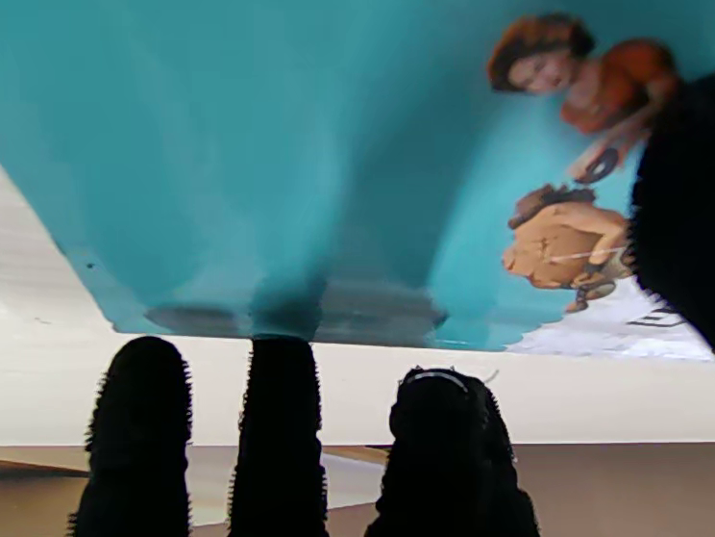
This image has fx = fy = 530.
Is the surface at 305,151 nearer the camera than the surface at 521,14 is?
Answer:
No.
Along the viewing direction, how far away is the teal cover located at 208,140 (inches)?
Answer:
3.6
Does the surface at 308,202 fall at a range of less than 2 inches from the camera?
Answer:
No.
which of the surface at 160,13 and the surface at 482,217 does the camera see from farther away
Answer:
surface at 482,217
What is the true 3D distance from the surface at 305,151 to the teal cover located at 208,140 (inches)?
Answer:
0.6
